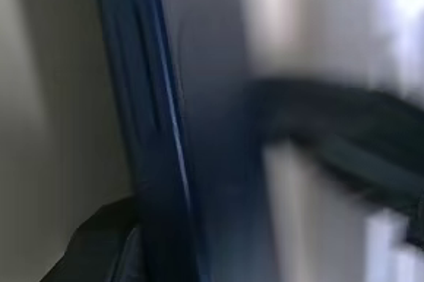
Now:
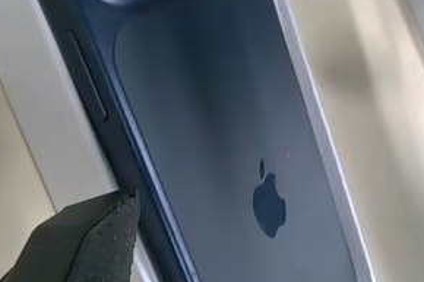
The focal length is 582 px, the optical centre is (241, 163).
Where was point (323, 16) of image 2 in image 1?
hidden
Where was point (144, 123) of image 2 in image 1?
moved
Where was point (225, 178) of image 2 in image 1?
moved
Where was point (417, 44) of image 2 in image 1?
out of view
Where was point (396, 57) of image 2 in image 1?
out of view
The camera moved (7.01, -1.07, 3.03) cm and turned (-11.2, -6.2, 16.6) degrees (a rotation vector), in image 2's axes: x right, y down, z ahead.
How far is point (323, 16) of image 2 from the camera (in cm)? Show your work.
Match in image 1: hidden, so can't triangulate
Estimated depth ≈ 25.2 cm
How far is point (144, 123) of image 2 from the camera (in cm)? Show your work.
Match in image 1: it moved, so can't triangulate
Estimated depth ≈ 11.8 cm
